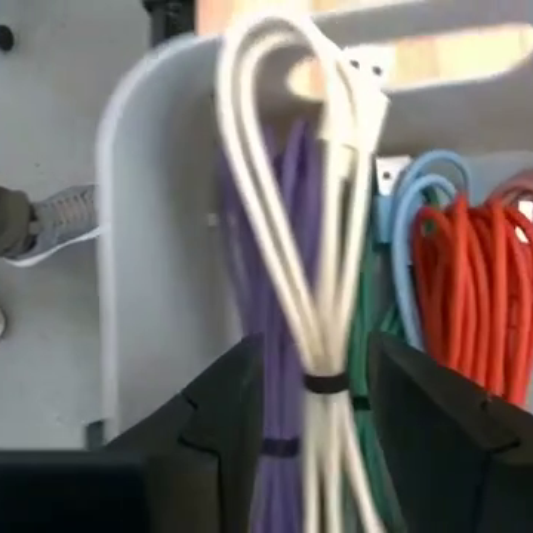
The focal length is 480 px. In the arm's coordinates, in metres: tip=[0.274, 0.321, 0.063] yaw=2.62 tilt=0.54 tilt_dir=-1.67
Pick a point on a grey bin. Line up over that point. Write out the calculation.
Grey bin: at (163, 222)
Where the gripper would land: (312, 350)
Offset right in the picture ≈ -0.038 m
Offset up in the picture ≈ 0.032 m
Picture right, in the arm's axes = (cos(yaw), sin(yaw)) = (cos(2.62), sin(2.62)) = (-0.867, 0.498)
Picture up, in the arm's axes = (-sin(yaw), cos(yaw)) = (-0.498, -0.867)
Move = offset right · picture right + offset up · picture up = -0.038 · (-0.867, 0.498) + 0.032 · (-0.498, -0.867) = (0.017, -0.047) m
New position = tip + move = (0.274, 0.321) + (0.017, -0.047) = (0.291, 0.274) m
Distance to move = √(0.017² + (-0.047)²) = 0.050 m
Lined up before the move (within 0.02 m)? 0.050 ≥ 0.02, so no
